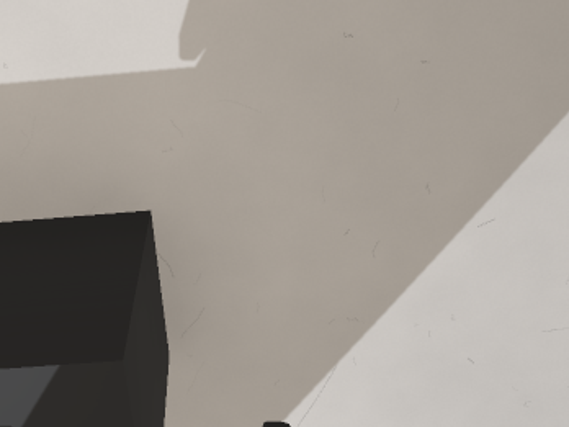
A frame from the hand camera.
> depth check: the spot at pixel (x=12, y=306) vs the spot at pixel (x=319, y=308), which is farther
The spot at pixel (x=319, y=308).
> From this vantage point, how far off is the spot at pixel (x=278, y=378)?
Approx. 22.9 centimeters.
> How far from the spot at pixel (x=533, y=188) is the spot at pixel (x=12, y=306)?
Approx. 15.8 centimeters.
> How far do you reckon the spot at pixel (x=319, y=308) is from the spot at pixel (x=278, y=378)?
Approx. 3.1 centimeters.
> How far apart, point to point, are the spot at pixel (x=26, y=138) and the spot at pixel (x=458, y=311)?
Approx. 15.1 centimeters.
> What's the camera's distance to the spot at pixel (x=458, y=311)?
Approx. 22.7 centimeters.
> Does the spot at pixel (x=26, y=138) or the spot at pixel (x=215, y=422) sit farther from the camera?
The spot at pixel (x=215, y=422).
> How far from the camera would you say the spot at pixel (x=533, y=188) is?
Approx. 21.3 centimeters.
